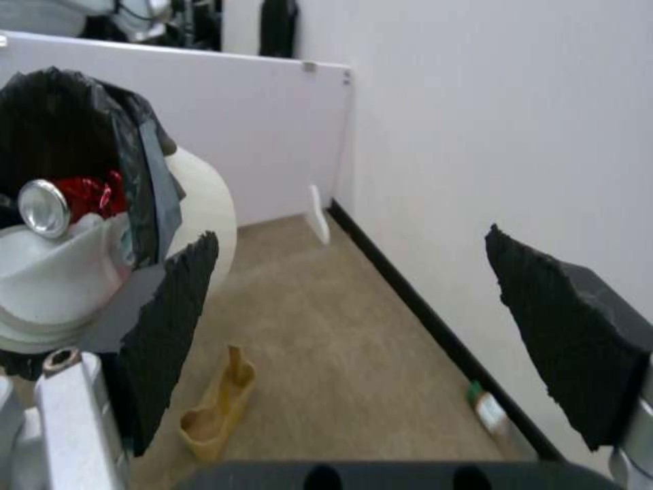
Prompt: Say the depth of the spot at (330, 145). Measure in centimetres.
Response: Roughly 117.3 cm.

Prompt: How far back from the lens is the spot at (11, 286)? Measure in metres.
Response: Close to 0.362 m.

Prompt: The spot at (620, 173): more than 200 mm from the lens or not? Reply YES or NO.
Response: YES

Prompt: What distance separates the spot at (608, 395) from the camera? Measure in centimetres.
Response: Depth: 7.8 cm.

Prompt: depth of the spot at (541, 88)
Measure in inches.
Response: Somewhere near 23.7 in.

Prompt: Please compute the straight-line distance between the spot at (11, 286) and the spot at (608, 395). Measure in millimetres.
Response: Around 499 mm, point to point.

